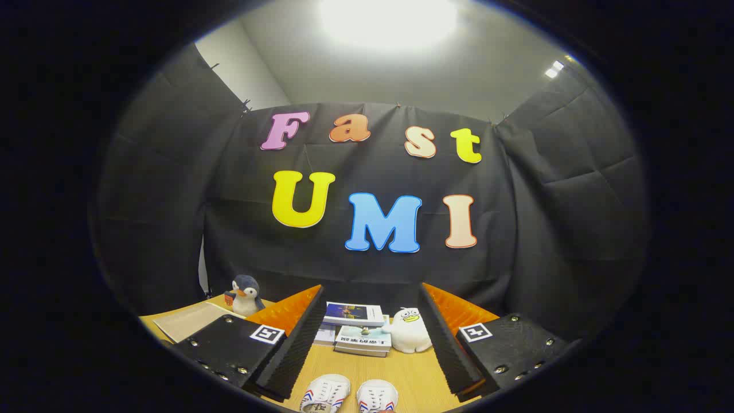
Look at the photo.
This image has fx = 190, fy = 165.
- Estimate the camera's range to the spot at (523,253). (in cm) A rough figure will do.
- Approx. 75 cm
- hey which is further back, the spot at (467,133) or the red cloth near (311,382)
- I don't see any red cloth in this image.
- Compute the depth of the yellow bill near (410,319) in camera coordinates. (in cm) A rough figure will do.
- Approx. 49 cm
